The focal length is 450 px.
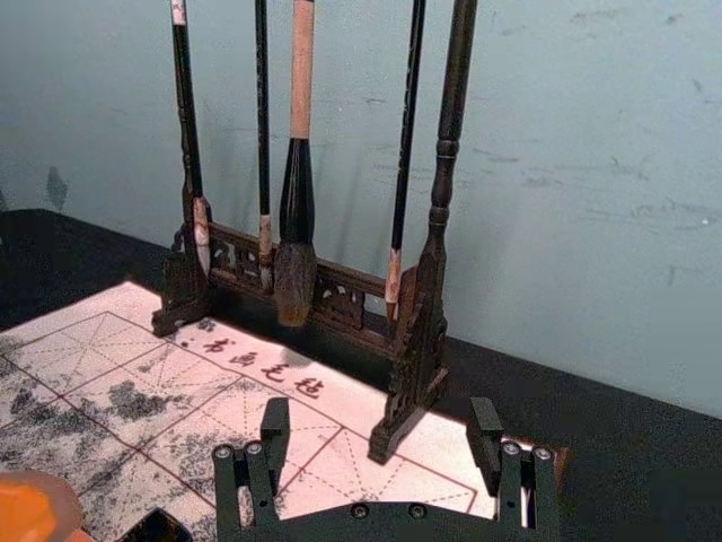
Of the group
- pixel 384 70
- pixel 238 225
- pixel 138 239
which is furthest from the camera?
pixel 138 239

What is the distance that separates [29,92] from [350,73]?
1.931 feet

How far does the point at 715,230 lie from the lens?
0.323 metres

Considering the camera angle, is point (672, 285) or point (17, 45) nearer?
point (672, 285)

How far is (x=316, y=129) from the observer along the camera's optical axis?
1.466ft

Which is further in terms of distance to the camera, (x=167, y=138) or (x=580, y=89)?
(x=167, y=138)

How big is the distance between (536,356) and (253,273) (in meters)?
0.271

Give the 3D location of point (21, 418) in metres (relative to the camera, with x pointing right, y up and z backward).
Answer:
(-0.245, -0.107, -0.321)

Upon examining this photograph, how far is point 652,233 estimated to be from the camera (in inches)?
13.43

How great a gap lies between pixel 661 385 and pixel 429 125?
0.297 m

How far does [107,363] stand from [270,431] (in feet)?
1.008

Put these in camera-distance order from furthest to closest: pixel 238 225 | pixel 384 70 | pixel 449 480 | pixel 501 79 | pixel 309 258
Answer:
pixel 238 225
pixel 384 70
pixel 501 79
pixel 309 258
pixel 449 480

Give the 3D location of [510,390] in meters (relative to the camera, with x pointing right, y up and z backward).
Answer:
(0.128, -0.100, -0.372)

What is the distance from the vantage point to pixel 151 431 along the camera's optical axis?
1.029ft

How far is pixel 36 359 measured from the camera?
1.261 ft

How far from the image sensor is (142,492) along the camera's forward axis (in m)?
0.268

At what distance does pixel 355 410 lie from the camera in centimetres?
34.1

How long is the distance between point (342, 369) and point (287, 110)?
276 millimetres

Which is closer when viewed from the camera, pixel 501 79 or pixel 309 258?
pixel 309 258

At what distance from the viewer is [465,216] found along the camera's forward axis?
406 millimetres

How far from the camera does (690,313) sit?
0.344 metres

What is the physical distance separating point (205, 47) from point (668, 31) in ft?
1.416

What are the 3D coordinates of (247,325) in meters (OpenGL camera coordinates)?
(-0.112, -0.055, -0.450)
